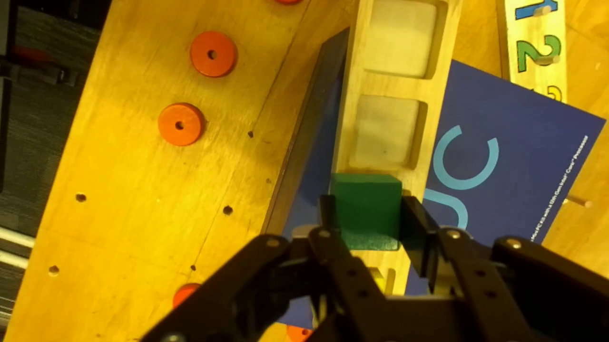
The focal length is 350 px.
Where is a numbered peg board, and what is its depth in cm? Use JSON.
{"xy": [537, 43], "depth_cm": 31.2}
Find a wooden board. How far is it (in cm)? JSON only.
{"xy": [397, 85], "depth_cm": 18.5}
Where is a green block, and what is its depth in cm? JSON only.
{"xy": [367, 211], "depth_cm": 16.4}
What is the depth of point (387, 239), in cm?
16.6
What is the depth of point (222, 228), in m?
0.340
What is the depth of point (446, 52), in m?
0.180
